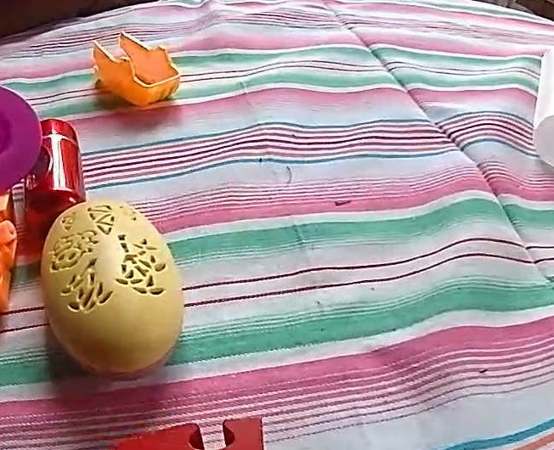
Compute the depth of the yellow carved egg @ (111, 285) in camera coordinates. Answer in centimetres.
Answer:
13.9 centimeters.
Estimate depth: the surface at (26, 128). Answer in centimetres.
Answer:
20.5 centimeters.
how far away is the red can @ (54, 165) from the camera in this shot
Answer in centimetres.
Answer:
19.7 centimeters.
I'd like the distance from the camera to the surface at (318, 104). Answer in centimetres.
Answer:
28.7 centimeters.
